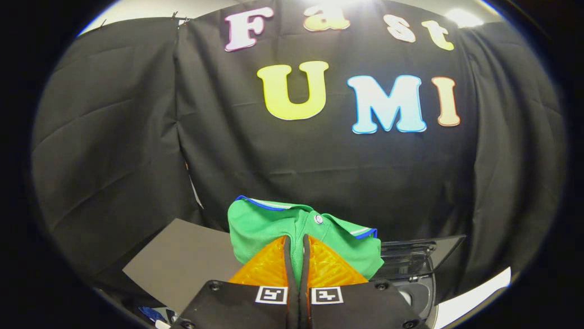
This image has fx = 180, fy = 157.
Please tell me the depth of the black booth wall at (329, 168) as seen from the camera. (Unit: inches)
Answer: 32.8
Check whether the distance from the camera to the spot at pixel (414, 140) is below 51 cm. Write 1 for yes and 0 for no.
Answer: 0
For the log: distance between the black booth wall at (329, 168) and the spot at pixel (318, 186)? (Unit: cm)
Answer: 11.3
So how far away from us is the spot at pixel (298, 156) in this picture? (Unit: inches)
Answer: 33.1
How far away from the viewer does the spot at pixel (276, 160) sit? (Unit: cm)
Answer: 86.0
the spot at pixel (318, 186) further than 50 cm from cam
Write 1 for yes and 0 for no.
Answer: 1
